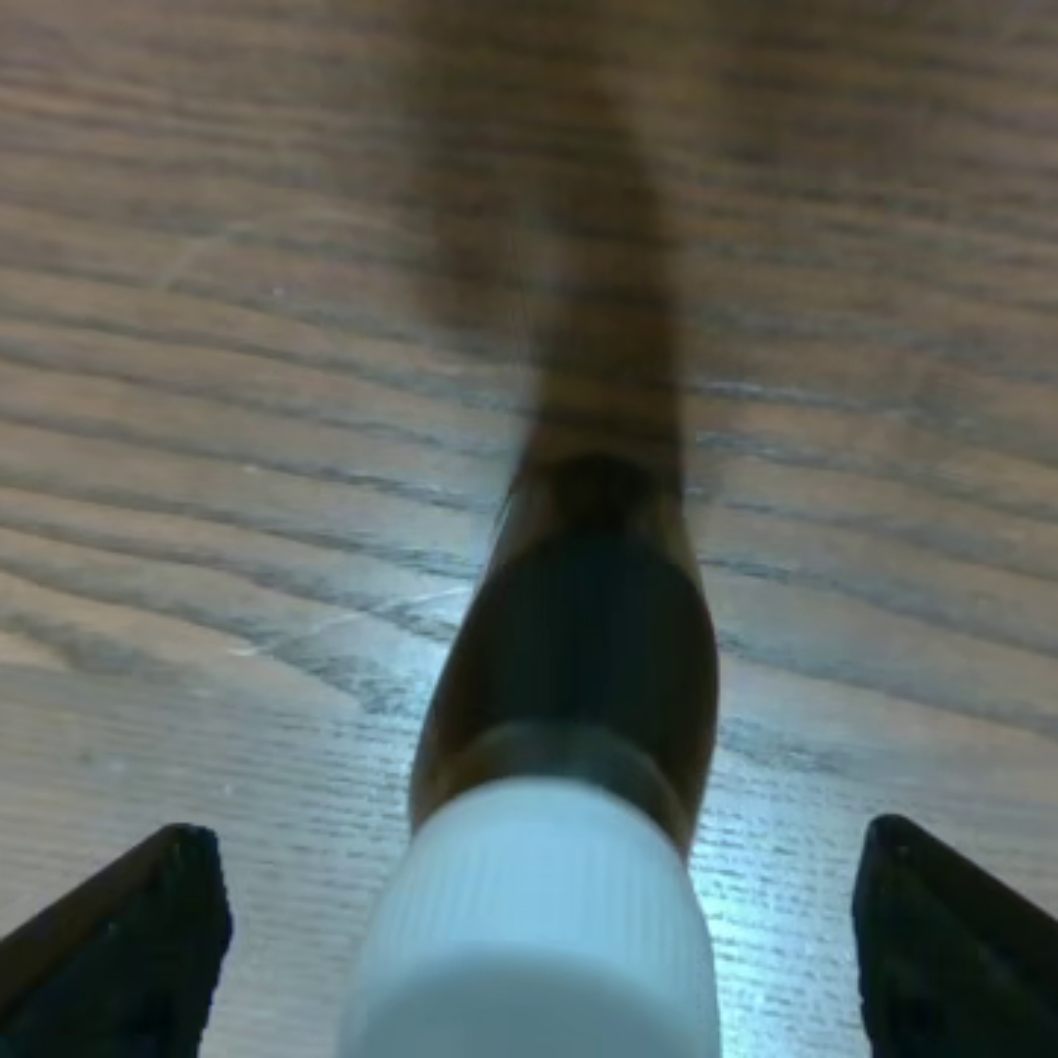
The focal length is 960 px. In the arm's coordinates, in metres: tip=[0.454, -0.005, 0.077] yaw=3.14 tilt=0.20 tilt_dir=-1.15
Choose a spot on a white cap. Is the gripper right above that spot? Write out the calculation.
White cap: at (539, 941)
Spot straight below the gripper: (549, 587)
Offset right in the picture ≈ 0.005 m
Offset up in the picture ≈ 0.012 m (measured parallel to the ground, though from here the point appears below the landing spot)
Picture right, in the arm's axes = (cos(yaw), sin(yaw)) = (cos(3.14), sin(3.14)) = (-1.000, 0.002)
Picture up, in the arm's axes = (-sin(yaw), cos(yaw)) = (-0.002, -1.000)
Move = offset right · picture right + offset up · picture up = 0.005 · (-1.000, 0.002) + 0.012 · (-0.002, -1.000) = (-0.005, -0.012) m
Goal = tip + move = (0.454, -0.005) + (-0.005, -0.012) = (0.449, -0.017) m
Distance to move = √((-0.005)² + (-0.012)²) = 0.013 m
Lined up (within 0.02 m)? 0.013 < 0.02, so yes
